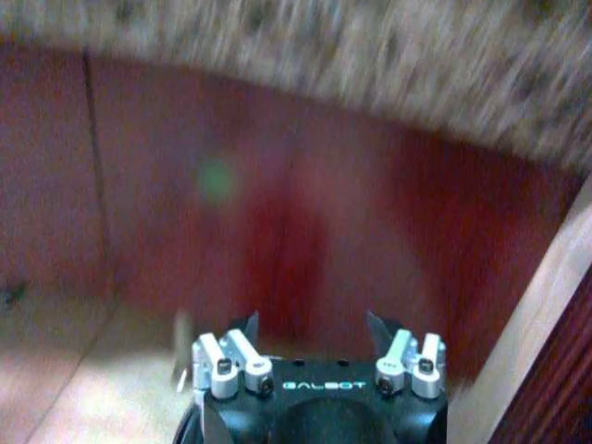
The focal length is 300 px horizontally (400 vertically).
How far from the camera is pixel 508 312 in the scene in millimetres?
529
